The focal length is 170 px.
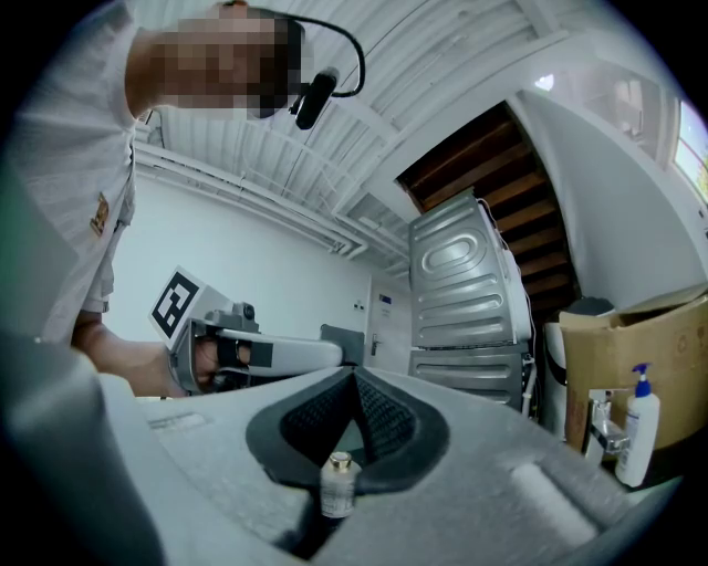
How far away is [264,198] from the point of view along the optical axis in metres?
1.728

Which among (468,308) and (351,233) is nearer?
(468,308)

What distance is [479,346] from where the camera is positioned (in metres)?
0.544

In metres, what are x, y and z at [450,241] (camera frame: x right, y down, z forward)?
(0.508, -0.215, 0.809)

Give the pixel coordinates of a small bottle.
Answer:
(339,486)

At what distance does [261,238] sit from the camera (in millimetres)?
1936

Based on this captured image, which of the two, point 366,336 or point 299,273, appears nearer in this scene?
point 299,273

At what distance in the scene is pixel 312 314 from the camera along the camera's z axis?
2.058m

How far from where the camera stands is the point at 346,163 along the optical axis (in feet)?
5.145

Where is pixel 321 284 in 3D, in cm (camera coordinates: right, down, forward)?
(-47.0, 4.0, 226.1)

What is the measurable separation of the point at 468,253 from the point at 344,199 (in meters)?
1.393

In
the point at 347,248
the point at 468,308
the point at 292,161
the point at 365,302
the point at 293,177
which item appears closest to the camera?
the point at 468,308

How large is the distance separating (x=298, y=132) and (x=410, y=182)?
4.110 feet

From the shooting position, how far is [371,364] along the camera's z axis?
2.354 meters

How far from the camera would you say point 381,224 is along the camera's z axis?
203.4cm

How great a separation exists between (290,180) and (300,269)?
3.727 ft

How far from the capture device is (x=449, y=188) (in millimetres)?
1407

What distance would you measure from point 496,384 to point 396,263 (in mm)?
2582
